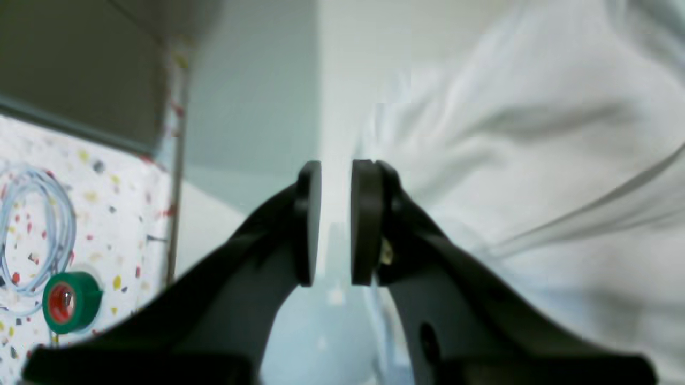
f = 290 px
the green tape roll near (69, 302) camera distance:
255 millimetres.
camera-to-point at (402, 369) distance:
192 millimetres.
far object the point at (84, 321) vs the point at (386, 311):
The point at (84, 321).
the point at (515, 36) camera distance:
209 millimetres.
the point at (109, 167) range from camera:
279 millimetres.
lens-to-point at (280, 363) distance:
212 millimetres.
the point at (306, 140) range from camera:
233 millimetres.
